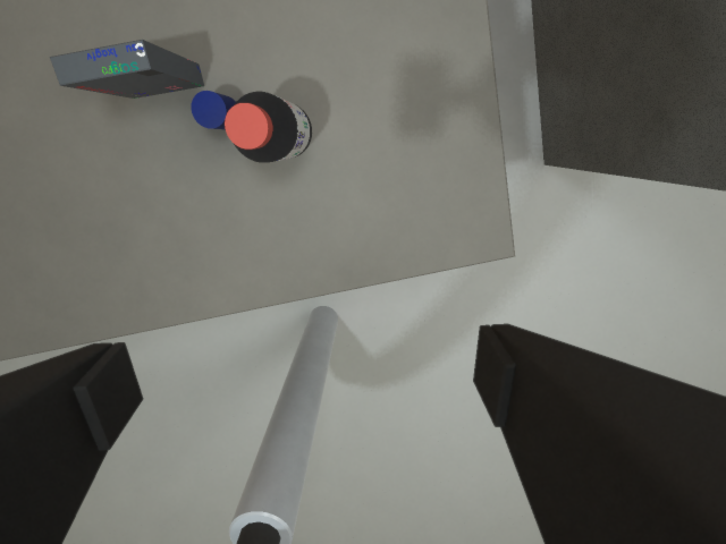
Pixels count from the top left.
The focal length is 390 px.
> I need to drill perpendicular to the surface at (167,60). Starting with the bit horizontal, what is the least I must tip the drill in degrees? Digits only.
0
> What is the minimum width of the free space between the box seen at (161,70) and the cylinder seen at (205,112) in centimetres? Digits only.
1.3
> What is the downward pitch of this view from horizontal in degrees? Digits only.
71
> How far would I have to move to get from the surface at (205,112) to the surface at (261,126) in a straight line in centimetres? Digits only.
11.2
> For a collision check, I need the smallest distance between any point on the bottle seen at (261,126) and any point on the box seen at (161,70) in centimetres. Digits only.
6.0
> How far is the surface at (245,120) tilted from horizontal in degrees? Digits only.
0
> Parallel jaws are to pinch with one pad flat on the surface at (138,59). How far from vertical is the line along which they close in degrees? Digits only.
0
